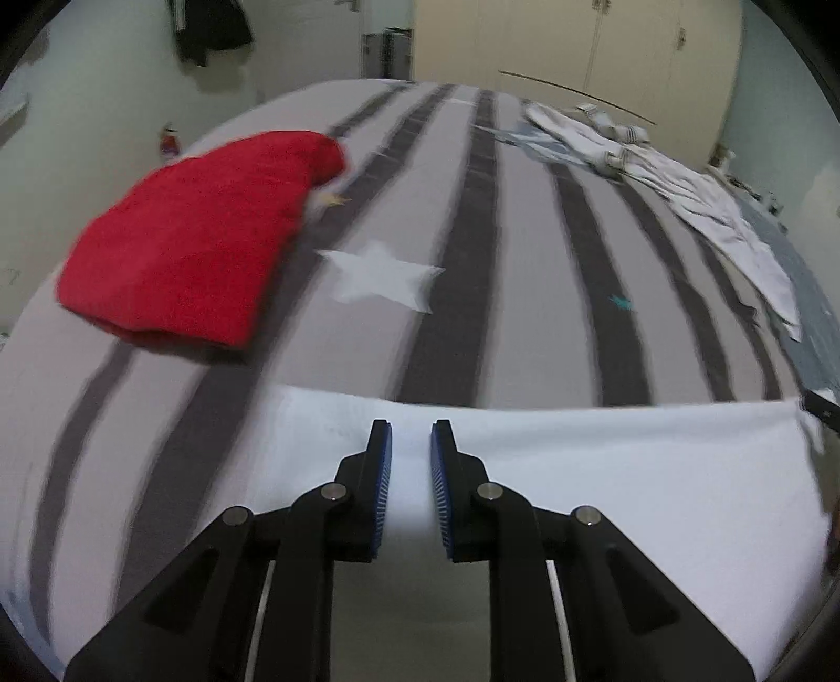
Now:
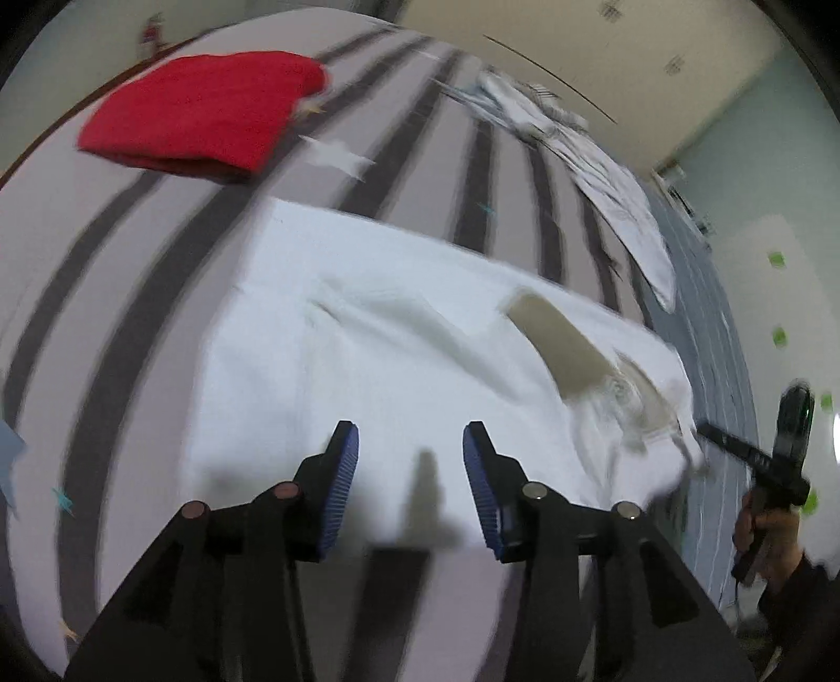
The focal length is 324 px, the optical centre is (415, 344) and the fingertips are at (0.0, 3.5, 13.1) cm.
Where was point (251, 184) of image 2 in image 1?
[250, 362]
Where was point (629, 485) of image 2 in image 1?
out of view
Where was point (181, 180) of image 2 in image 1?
[153, 361]
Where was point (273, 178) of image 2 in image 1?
[281, 344]
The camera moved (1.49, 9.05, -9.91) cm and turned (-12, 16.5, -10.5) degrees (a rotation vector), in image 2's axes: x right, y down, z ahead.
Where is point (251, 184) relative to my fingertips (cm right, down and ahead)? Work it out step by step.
Match in image 1: (250, 362)
Lens distortion: too large to triangulate
Depth ~ 21.0 cm
Right of the camera ~ -13.0 cm
Down from the camera ~ -12.7 cm
From the fingertips = (right, down, depth) - fingertips = (-13.0, -12.7, 21.0) - (0.0, 3.5, 13.1) = (-13.0, -16.2, 7.9) cm
Is that point where the fingertips would close? no
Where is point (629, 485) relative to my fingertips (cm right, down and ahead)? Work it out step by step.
Match in image 1: out of view, so can't triangulate
Depth ~ 23.4 cm
Right of the camera ~ 20.2 cm
Down from the camera ~ 13.3 cm
From the fingertips = (right, down, depth) - fingertips = (20.2, 13.3, 23.4) - (0.0, 3.5, 13.1) = (20.2, 9.8, 10.3) cm
Is that point where the fingertips would close? no
